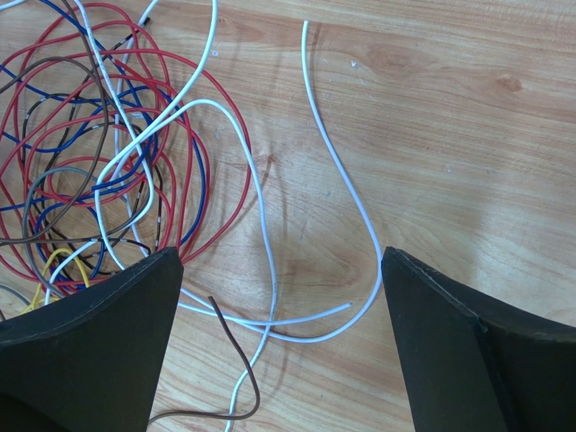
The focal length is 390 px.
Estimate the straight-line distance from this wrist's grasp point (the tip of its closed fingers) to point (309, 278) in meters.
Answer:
0.038

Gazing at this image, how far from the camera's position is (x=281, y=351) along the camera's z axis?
0.621 ft

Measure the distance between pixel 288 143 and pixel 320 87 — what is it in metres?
0.029

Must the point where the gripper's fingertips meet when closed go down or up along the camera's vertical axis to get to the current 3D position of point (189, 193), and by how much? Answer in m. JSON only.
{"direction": "up", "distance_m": 0.028}

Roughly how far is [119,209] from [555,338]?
0.668ft

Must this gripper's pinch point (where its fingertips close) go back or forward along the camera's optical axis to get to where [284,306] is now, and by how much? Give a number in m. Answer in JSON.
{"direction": "forward", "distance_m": 0.038}

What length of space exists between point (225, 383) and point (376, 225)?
0.367 ft

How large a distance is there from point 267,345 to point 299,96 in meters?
0.121

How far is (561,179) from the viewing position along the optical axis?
0.153 m

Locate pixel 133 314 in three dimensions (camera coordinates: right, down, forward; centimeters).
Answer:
(-4.1, 2.6, 10.3)

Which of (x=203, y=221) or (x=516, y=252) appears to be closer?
(x=516, y=252)

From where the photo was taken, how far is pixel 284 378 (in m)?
0.189

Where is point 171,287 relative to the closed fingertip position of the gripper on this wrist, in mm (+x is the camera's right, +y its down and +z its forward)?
(-39, 9, -11)

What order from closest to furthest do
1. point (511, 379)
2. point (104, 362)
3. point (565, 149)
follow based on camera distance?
point (511, 379) → point (104, 362) → point (565, 149)

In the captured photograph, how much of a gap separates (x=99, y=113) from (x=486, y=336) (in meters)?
0.215

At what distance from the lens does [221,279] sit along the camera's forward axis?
19.6 centimetres

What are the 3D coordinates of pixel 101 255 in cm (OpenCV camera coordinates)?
(-10.3, 2.2, 21.2)

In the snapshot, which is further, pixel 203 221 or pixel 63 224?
pixel 63 224

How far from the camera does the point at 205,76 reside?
0.634ft

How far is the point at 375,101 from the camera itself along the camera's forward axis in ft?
0.561

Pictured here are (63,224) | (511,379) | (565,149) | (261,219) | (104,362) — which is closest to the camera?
(511,379)

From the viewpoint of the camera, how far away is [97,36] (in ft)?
0.689

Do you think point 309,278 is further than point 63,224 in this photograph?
No

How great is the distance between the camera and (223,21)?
189 millimetres

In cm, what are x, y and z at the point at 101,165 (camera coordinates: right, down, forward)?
(-10.5, -2.8, 21.5)

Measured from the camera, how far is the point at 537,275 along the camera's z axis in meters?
0.157

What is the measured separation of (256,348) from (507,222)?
0.128 m
